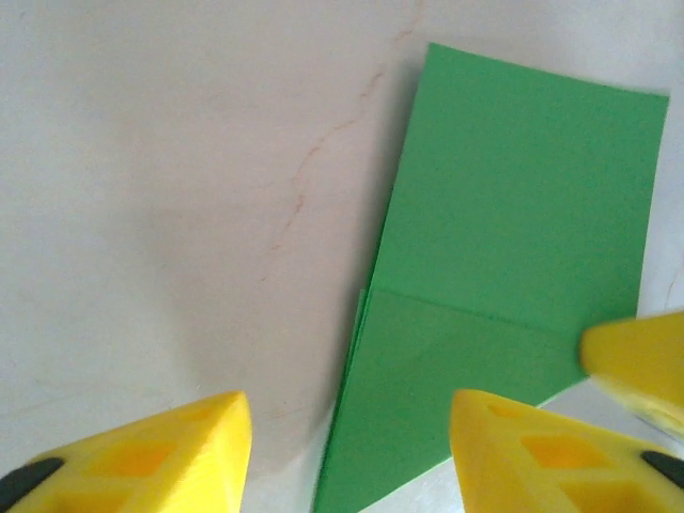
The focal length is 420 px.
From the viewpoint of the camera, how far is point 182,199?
0.138 m

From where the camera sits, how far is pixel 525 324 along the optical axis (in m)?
0.155

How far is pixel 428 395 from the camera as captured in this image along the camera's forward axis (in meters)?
0.154

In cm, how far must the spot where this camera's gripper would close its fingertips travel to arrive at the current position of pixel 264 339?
6.7

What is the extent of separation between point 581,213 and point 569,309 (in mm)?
37

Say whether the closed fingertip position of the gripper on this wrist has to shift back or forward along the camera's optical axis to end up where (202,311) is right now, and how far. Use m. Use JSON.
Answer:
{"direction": "forward", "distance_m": 0.049}

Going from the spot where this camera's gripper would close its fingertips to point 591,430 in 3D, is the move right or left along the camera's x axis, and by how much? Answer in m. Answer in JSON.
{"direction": "right", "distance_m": 0.040}

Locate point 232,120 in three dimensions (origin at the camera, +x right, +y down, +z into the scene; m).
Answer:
(-0.038, -0.047, 0.145)

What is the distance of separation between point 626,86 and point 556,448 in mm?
263

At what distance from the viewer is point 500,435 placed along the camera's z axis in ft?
0.226

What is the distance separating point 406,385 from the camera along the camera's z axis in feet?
0.509

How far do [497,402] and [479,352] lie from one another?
0.246 ft

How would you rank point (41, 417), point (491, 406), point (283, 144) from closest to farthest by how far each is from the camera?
point (491, 406)
point (41, 417)
point (283, 144)

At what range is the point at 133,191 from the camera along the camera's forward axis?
0.131 meters

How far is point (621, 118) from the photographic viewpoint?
165 mm

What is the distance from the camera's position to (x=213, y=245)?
0.471 ft

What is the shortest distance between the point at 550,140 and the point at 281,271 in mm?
117

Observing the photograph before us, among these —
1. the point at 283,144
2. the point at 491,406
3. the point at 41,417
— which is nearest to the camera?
the point at 491,406

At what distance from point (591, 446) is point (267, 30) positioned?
153 mm

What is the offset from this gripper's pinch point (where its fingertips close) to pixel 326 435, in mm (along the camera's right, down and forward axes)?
(-8, 37, 73)

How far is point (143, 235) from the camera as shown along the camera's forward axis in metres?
0.133

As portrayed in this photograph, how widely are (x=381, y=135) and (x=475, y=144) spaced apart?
3.8cm

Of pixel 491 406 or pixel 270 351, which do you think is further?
pixel 270 351

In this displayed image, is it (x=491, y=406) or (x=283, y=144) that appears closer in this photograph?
(x=491, y=406)

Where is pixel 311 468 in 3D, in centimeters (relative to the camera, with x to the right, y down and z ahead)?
(-1.2, 8.3, 16.4)

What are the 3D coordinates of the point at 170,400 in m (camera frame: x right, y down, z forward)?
(-0.057, 0.048, 0.139)
